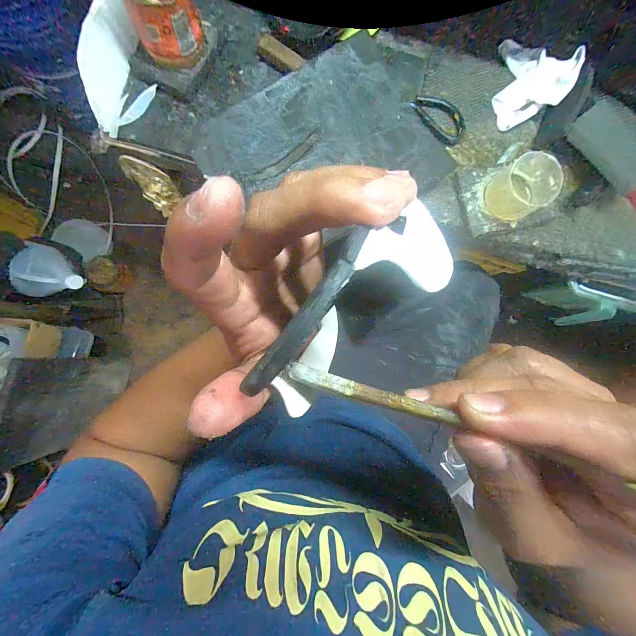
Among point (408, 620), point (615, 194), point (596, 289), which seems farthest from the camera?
point (596, 289)

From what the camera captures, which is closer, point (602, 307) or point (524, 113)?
point (524, 113)

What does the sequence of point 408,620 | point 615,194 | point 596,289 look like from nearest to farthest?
point 408,620 → point 615,194 → point 596,289

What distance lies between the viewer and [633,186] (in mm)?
382

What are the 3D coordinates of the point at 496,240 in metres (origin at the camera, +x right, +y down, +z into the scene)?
(0.257, -0.112, 0.396)

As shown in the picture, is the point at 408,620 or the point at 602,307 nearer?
the point at 408,620

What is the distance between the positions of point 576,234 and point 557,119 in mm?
159

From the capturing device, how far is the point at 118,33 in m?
0.348

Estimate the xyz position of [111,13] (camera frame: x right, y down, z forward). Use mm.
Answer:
(-252, -372, 336)

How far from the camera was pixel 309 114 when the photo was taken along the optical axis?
0.372 metres

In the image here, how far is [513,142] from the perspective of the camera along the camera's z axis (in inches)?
15.54

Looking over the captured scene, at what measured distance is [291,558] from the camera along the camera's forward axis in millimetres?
155

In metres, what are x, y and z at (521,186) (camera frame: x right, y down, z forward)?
(0.277, -0.179, 0.374)

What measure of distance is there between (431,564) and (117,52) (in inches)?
24.82

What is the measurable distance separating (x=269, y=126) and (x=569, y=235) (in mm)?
445

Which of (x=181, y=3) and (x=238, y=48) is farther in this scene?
(x=238, y=48)

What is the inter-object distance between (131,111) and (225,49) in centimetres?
15.5

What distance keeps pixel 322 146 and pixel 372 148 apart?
6.8 centimetres

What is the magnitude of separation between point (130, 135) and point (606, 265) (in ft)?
2.316

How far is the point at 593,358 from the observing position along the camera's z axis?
0.513 meters

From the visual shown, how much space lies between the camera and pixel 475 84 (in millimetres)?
406

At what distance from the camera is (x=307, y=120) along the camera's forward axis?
1.221ft

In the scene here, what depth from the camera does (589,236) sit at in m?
0.398
